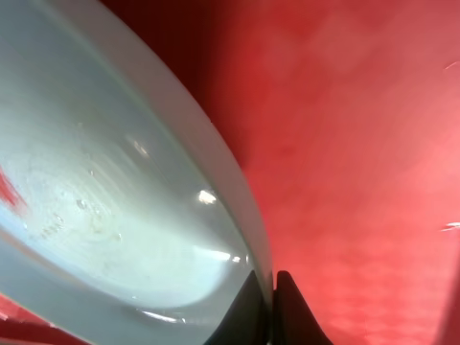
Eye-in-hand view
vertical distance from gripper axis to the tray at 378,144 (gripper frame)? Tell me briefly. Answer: You need 0.037 m up.
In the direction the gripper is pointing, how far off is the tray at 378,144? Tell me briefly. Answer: Roughly 0.023 m ahead of the tips.
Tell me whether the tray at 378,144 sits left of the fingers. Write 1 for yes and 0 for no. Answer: 0
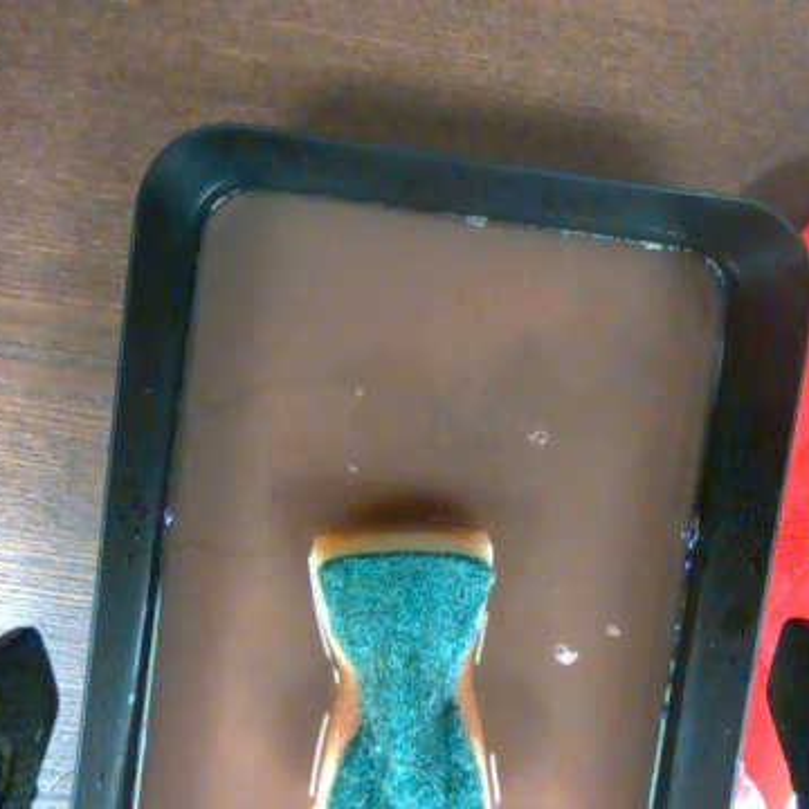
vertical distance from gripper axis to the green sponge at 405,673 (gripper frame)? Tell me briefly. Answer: You need 0.090 m down.
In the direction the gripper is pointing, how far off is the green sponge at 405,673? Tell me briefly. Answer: Roughly 0.085 m ahead of the tips.
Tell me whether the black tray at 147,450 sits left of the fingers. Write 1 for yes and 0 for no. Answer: 1
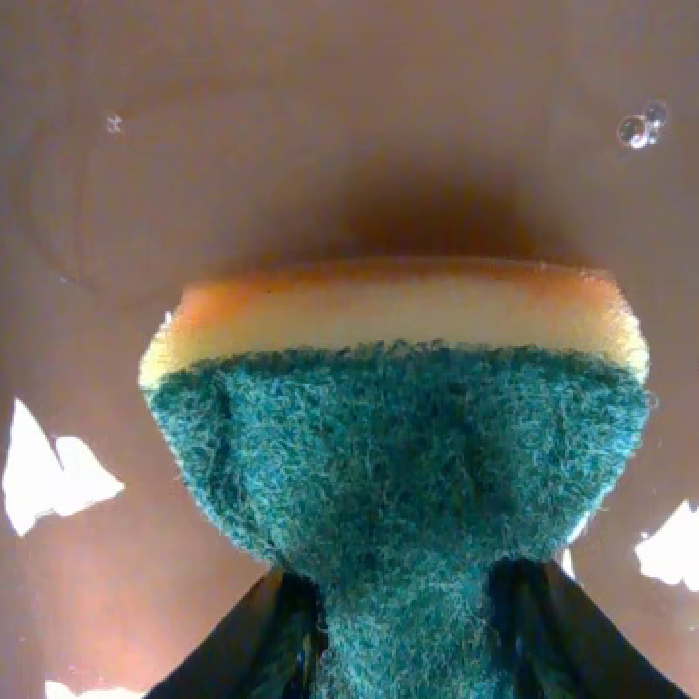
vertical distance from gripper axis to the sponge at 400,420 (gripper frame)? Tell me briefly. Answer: You need 0.035 m up.
